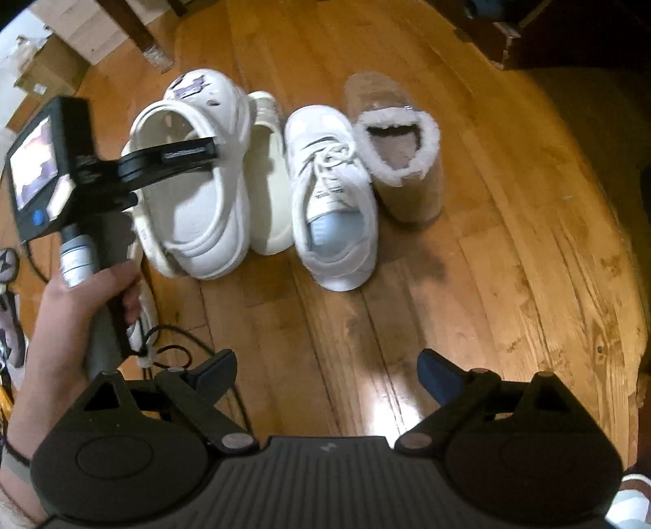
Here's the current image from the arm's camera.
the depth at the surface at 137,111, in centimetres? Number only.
50.5
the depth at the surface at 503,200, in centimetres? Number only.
32.3
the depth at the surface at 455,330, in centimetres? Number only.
31.4
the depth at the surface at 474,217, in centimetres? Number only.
32.9
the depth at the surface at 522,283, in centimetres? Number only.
30.4
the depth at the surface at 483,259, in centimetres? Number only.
31.9
